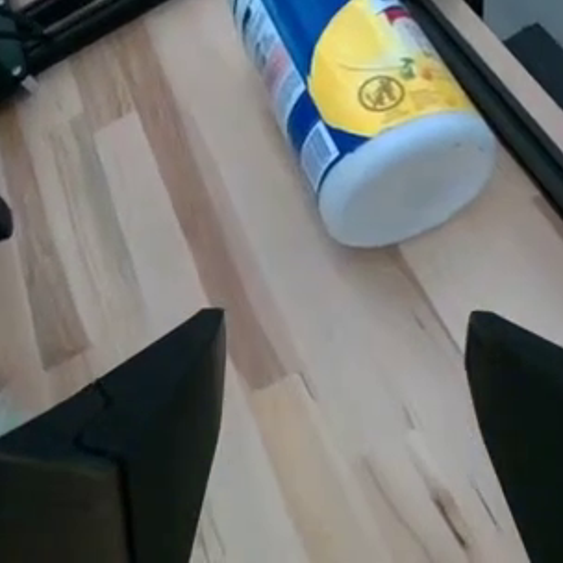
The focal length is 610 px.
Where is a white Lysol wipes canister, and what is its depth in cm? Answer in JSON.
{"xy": [386, 130], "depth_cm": 30.7}
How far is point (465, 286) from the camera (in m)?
0.37
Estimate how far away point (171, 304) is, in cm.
42.3
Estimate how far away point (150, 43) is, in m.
0.54
